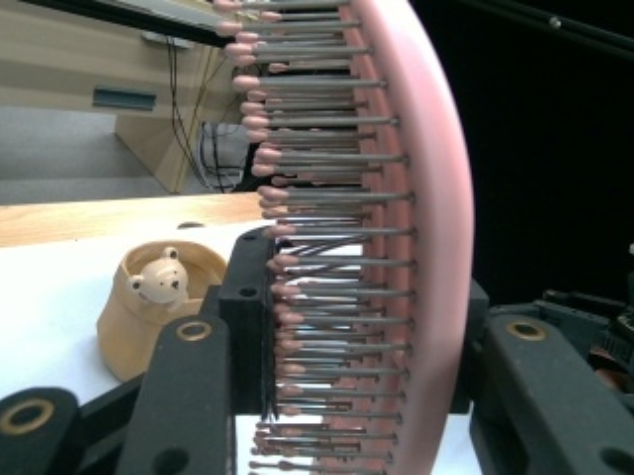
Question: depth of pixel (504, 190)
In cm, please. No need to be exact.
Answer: 121

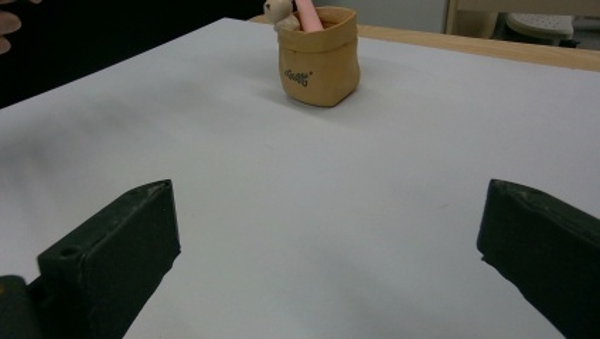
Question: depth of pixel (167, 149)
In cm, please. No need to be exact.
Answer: 31

